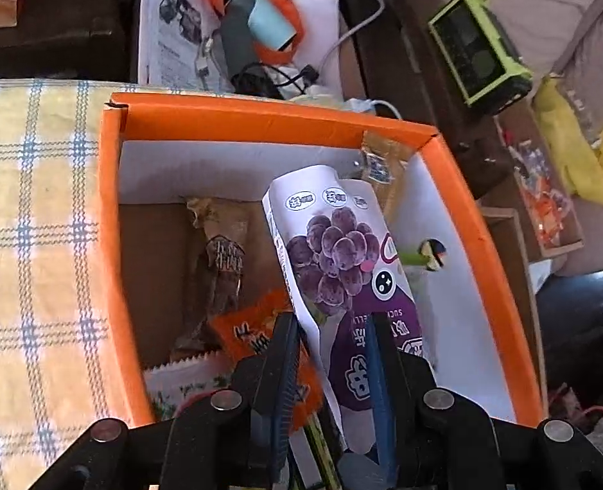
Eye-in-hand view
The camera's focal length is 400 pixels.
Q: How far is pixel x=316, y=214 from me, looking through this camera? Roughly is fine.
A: 0.12 metres
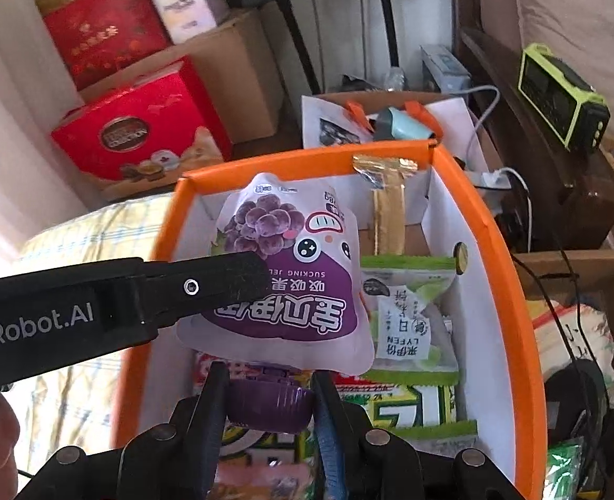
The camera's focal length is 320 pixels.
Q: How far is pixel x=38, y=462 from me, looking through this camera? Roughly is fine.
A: 0.16 metres
